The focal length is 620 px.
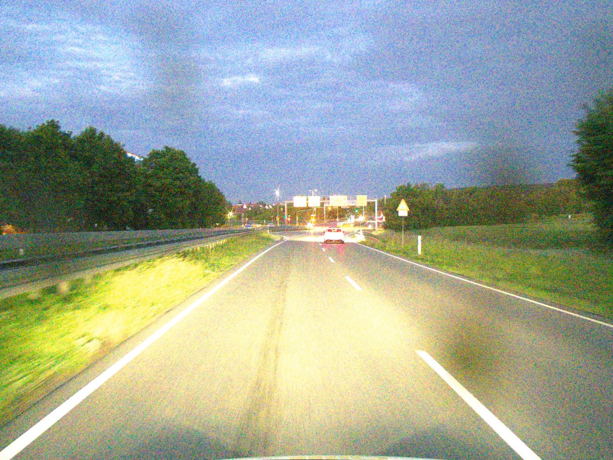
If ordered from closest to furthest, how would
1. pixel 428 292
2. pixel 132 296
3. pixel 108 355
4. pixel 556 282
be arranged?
pixel 108 355 → pixel 132 296 → pixel 428 292 → pixel 556 282

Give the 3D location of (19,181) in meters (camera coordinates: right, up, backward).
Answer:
(-27.94, 4.45, -60.13)

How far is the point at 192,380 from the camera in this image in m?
6.25

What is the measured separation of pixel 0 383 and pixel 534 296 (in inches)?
469

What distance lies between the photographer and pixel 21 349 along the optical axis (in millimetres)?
6648

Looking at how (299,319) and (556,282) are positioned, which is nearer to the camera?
(299,319)

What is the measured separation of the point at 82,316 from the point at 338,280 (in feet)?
31.8

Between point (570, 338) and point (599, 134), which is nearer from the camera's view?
point (570, 338)

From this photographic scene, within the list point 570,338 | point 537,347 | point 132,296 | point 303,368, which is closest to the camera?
point 303,368

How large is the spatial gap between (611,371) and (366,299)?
669 cm

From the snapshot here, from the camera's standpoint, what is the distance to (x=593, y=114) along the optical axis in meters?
25.0

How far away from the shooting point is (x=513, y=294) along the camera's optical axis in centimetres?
1454

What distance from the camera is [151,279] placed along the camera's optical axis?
11940 millimetres

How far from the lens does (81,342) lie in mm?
7268

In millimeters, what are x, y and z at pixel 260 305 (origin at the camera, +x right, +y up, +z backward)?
(-906, -1405, -12094)

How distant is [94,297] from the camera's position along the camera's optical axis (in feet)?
33.7

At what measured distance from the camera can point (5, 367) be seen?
5.83 meters

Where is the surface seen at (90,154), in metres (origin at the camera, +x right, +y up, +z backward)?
(-27.10, 9.06, -77.62)

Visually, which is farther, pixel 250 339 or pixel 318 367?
pixel 250 339

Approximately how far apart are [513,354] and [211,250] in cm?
2369

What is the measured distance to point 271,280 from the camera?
1743cm

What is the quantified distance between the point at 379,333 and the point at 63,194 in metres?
61.8

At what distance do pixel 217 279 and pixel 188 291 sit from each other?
3956 millimetres
